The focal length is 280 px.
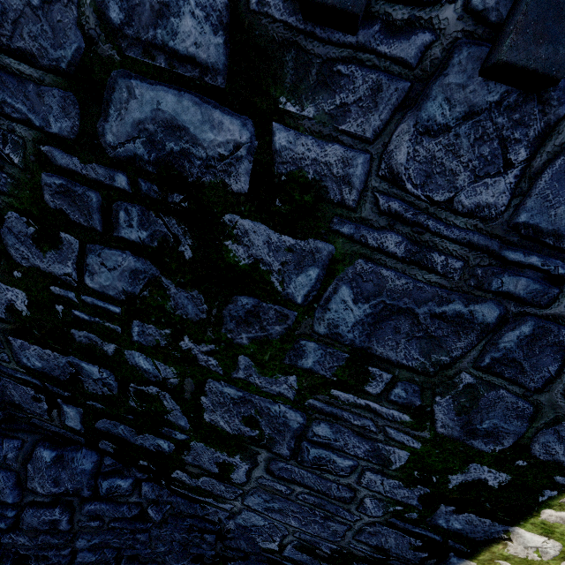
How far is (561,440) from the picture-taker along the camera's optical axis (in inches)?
93.4

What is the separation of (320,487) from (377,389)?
162 centimetres

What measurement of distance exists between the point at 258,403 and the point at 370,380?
114 centimetres

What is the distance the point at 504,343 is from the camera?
211 centimetres

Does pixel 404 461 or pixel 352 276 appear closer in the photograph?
pixel 352 276

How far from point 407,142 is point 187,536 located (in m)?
5.51

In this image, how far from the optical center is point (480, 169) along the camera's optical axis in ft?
5.55

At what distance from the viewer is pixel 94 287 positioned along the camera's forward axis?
262 centimetres

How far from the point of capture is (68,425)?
3.65 meters

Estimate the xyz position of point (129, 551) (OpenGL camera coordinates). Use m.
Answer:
(-2.23, -3.92, -4.12)

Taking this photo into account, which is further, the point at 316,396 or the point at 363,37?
the point at 316,396

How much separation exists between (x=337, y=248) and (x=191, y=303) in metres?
1.35

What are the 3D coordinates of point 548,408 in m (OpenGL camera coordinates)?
(2.14, -1.01, -2.27)

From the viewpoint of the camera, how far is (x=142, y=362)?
2912 mm

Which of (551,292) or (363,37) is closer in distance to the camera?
(363,37)

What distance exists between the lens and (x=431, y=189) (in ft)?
5.85

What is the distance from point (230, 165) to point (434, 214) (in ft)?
4.59

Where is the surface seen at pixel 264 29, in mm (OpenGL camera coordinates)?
(-103, 1438, -1606)

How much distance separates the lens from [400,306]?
7.04ft

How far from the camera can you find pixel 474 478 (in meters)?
2.73

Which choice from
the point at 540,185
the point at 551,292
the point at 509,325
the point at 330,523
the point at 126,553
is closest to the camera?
the point at 540,185

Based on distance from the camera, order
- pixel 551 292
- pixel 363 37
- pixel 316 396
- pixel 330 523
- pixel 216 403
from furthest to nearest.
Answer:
pixel 330 523 → pixel 216 403 → pixel 316 396 → pixel 551 292 → pixel 363 37

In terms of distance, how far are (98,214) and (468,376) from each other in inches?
129
